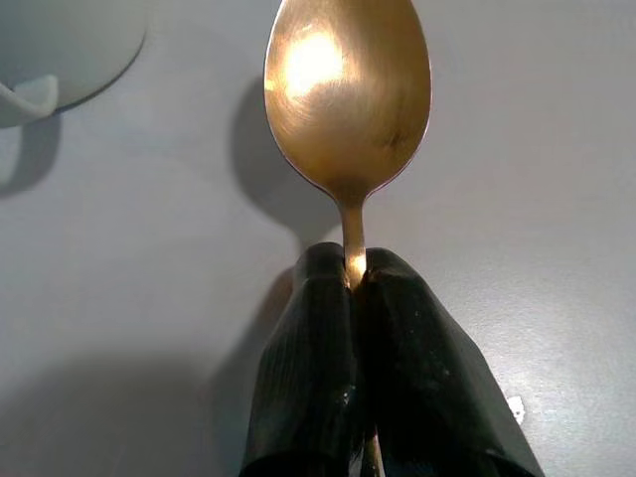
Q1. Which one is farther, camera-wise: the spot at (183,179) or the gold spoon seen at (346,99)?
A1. For the spot at (183,179) versus the gold spoon seen at (346,99), the deeper object is the spot at (183,179).

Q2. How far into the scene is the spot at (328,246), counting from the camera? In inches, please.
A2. From where the picture was taken, the spot at (328,246) is about 4.0 inches away.

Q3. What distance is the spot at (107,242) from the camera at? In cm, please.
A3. The spot at (107,242) sits 12.1 centimeters from the camera.

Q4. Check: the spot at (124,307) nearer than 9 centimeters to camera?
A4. no

